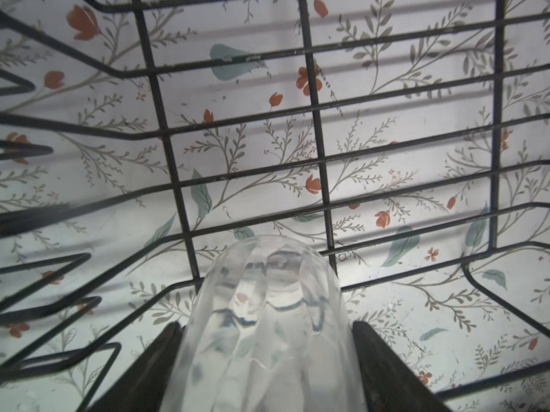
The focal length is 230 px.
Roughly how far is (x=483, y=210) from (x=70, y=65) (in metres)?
0.281

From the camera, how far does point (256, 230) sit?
154 mm

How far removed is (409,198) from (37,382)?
0.282 m

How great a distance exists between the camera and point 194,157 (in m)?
0.140

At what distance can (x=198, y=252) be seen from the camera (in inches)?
5.96

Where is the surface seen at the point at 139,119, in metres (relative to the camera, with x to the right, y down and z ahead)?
(-0.079, -0.047, 0.132)

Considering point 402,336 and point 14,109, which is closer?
point 14,109

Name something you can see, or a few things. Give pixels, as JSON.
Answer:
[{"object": "small clear glass", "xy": [263, 271]}]

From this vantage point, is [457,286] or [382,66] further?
[457,286]

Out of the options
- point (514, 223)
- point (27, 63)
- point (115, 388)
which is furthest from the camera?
point (514, 223)

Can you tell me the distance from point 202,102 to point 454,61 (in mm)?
162

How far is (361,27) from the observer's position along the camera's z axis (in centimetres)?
13.9

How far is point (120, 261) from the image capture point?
0.146 metres

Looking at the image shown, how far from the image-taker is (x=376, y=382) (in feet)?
0.222

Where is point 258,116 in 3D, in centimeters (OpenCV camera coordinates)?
(-1.1, -5.2, 14.1)

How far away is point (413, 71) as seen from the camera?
0.485 feet

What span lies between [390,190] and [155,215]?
0.156 metres

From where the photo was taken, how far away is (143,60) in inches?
5.00
